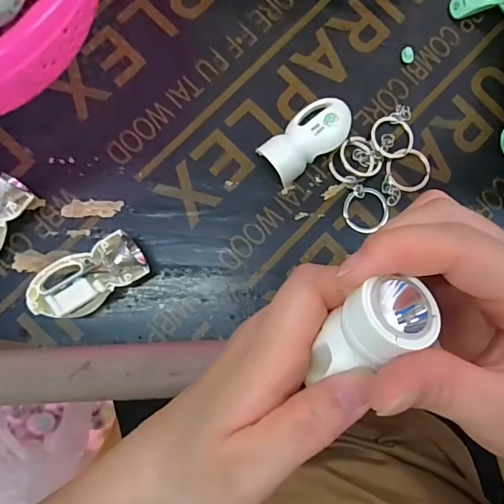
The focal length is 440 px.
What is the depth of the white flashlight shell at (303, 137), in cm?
28.5
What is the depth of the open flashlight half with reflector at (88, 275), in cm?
26.4
